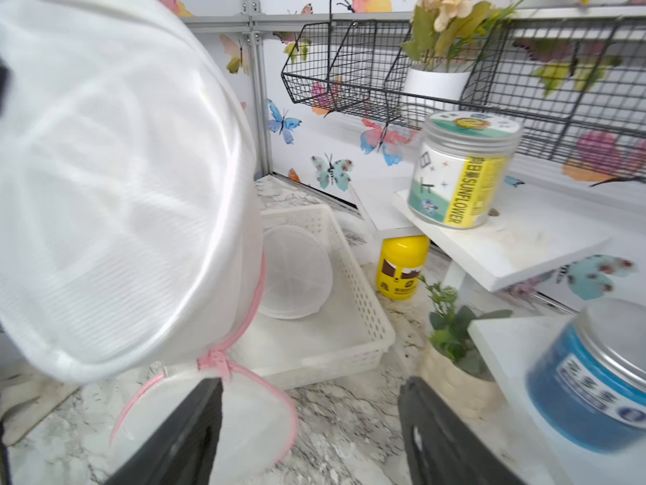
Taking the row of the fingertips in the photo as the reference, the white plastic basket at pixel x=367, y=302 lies above it.
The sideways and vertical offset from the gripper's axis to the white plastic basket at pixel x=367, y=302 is 4 in right and 7 in down.
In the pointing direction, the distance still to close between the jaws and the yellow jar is 12 in.
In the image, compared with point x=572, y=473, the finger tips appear higher.
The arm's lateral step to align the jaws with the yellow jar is 6 in right.
